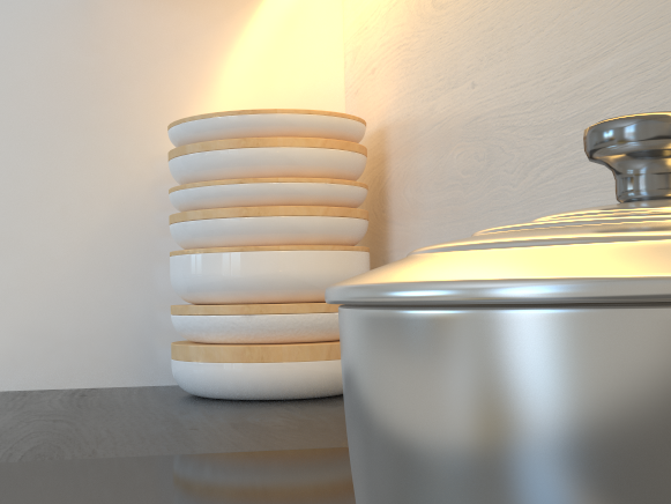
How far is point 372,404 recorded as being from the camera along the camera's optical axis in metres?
0.36

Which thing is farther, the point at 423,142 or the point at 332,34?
the point at 332,34

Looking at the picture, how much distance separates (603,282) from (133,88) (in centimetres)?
129

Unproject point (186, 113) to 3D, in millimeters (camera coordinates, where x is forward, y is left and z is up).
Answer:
(1516, 223, 207)

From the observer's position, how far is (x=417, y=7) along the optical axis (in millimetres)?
1227

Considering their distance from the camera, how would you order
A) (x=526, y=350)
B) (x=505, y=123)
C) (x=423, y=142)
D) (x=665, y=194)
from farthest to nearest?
(x=423, y=142) → (x=505, y=123) → (x=665, y=194) → (x=526, y=350)

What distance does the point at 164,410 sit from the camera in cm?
116

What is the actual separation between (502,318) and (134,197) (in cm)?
124

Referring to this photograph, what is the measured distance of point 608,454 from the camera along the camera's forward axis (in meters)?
0.30

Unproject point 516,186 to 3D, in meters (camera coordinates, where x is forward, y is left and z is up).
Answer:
(0.95, -0.17, 0.06)

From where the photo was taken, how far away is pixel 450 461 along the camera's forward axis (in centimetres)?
33

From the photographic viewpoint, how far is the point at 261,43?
1.55m

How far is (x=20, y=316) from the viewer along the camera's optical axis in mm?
1447

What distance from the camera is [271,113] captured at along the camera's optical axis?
1.24m

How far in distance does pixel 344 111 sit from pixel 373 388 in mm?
1242

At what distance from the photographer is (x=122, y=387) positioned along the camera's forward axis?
1.47 metres

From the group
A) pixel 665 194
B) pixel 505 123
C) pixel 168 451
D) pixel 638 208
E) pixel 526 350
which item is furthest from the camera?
pixel 505 123

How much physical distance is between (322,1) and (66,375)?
0.68 metres

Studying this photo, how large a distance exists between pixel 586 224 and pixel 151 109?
1.22m

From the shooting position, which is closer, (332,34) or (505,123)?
(505,123)

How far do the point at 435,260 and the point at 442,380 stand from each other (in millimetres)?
48

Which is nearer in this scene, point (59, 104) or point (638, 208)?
point (638, 208)

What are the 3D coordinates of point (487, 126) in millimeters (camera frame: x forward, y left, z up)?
(1020, -149, 124)
